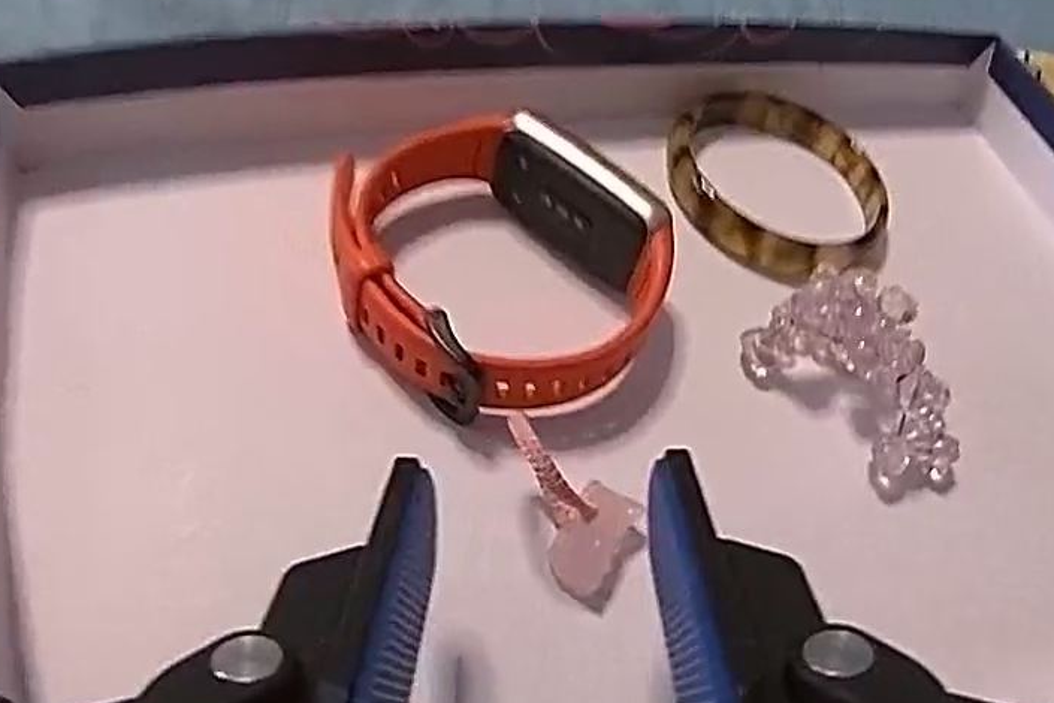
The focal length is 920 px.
**How far does the tray @ (159, 415) sit from the orange watch @ (591, 211)? Answer in m.**
approx. 0.097 m

**What's the minimum gripper opening that fits around the orange watch? Answer in m.**
approx. 0.067 m

**Say the depth of the orange watch. Answer in m.**
approx. 0.193 m

